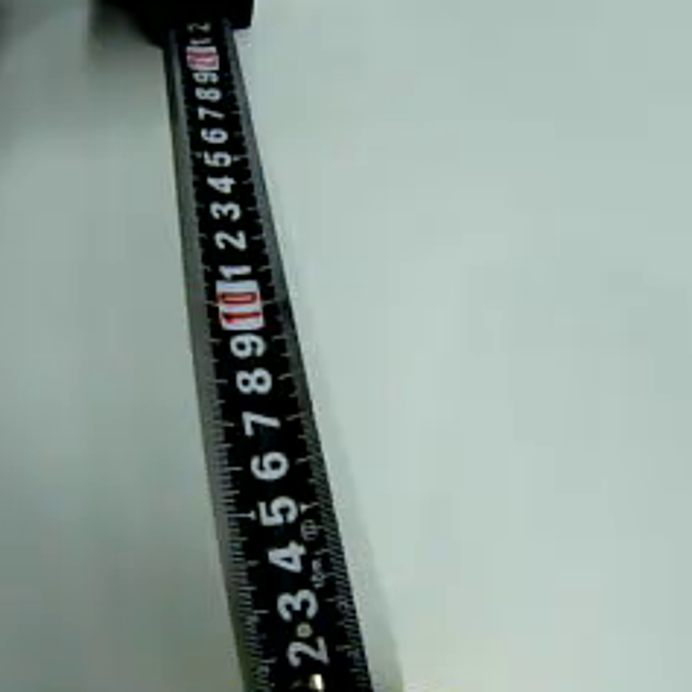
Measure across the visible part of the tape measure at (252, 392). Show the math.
Actual size ≈ 2.2 cm
Edges: (202, 403), (305, 382)
Size in the image = √((305 − 202)² + (403 − 382)²) = 105 px
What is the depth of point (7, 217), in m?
0.173
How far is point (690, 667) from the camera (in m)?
0.125
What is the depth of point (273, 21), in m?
0.198
